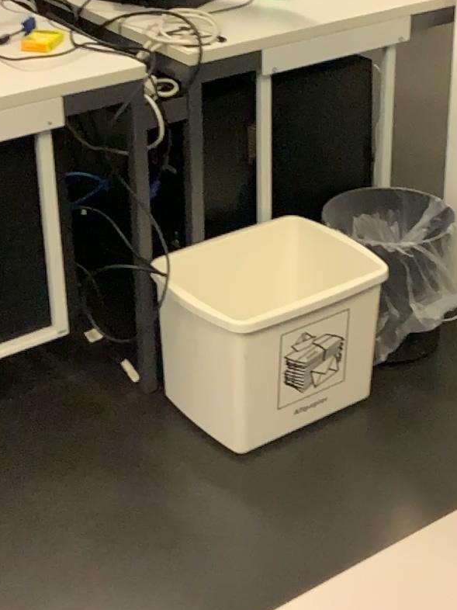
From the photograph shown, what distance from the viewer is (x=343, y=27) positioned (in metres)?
2.58

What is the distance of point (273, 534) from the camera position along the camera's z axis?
2.27 m

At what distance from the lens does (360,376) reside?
8.43 ft

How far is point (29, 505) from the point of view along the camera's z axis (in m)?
2.34

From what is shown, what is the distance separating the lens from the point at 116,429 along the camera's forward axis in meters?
2.56

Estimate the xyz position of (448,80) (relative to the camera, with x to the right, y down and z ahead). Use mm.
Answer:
(499, -509, 2772)

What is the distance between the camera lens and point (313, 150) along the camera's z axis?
2767 millimetres

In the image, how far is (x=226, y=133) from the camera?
258cm

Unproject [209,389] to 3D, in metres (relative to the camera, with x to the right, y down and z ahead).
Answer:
(-0.04, 0.16, 2.43)

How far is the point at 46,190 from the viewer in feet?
7.70

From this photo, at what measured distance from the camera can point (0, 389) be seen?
2668 mm
